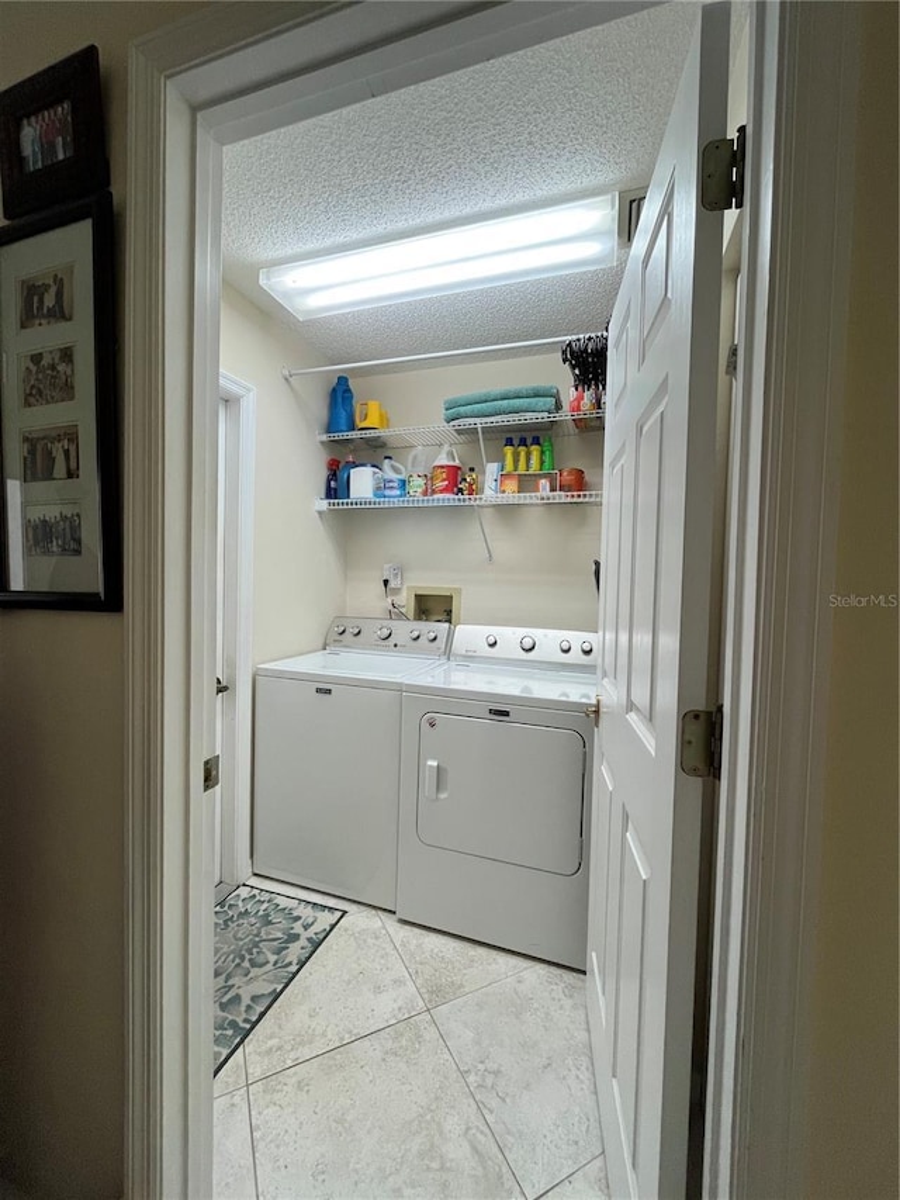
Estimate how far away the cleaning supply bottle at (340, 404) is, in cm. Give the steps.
Opposite edges: (341, 375), (340, 434)
Physical span ≈ 31.6 cm
Span in the image = √((341 − 340)² + (434 − 375)²) = 59 px
Focal length ≈ 480 px
Depth = focal length × physical span ÷ span in the image = 480 × 31.6 ÷ 59 = 257.1 cm
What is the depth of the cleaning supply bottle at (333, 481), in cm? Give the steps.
Opposite edges: (333, 457), (330, 500)
Physical span ≈ 23.6 cm
Span in the image = √((333 − 330)² + (500 − 457)²) = 43 px
Depth = focal length × physical span ÷ span in the image = 480 × 23.6 ÷ 43 = 263.4 cm
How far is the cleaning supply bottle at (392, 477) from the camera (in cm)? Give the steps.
Opposite edges: (391, 456), (394, 498)
Physical span ≈ 22.0 cm
Span in the image = √((394 − 391)² + (498 − 456)²) = 42 px
Depth = focal length × physical span ÷ span in the image = 480 × 22.0 ÷ 42 = 251.4 cm
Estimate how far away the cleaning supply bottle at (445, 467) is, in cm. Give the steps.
Opposite edges: (448, 446), (443, 496)
Physical span ≈ 24.8 cm
Span in the image = √((448 − 443)² + (496 − 446)²) = 50 px
Depth = focal length × physical span ÷ span in the image = 480 × 24.8 ÷ 50 = 238.1 cm
